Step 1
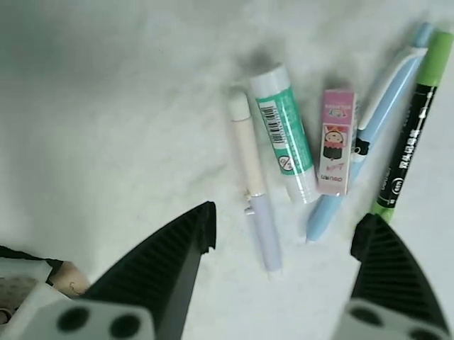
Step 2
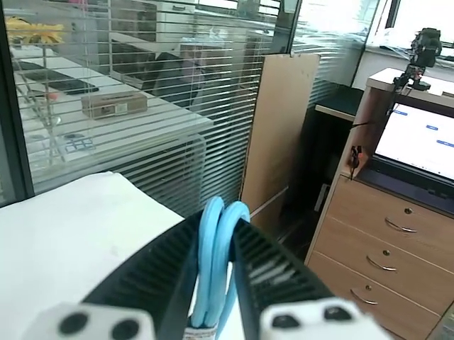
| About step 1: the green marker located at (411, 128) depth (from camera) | 18 cm. |
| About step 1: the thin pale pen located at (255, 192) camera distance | 19 cm. |
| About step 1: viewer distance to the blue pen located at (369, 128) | 18 cm. |
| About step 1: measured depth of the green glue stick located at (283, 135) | 17 cm. |
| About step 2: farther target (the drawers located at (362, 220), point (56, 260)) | The drawers located at (362, 220). |
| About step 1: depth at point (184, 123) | 19 cm. |
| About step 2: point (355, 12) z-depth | 175 cm. |
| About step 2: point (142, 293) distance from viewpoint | 9 cm. |
